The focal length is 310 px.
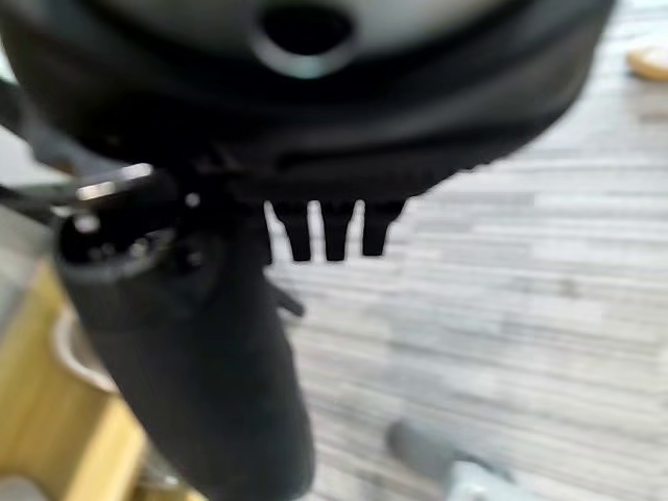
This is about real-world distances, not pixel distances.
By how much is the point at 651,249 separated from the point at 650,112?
11.09 inches

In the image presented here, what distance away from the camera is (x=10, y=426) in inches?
16.02

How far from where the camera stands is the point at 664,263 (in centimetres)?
48.8

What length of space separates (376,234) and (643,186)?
684 mm

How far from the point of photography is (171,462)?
0.07 m

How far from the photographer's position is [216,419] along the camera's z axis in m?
0.07

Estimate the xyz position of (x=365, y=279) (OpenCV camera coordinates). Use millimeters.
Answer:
(72, 40, 680)

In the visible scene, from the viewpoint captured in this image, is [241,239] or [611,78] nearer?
[241,239]

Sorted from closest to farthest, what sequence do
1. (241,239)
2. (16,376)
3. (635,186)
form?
(241,239) < (16,376) < (635,186)

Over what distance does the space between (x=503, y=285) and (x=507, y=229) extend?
114mm

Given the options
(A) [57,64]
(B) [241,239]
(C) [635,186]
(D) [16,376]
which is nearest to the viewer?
(A) [57,64]

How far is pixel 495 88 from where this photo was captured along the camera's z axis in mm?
45

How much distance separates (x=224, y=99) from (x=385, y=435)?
2.025ft

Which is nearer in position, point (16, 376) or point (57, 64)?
point (57, 64)

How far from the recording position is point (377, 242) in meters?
0.12

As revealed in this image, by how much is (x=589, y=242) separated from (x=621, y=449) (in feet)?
1.04

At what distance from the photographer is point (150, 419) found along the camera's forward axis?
6.4 centimetres

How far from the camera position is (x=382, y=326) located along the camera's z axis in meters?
0.63

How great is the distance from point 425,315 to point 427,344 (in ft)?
0.18

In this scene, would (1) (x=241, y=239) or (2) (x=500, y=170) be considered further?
(2) (x=500, y=170)

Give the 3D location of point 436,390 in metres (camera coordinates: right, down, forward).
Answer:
(0.181, 0.226, 0.547)

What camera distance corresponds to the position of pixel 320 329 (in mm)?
679

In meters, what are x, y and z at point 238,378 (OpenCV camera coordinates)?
(-0.019, 0.024, 0.064)
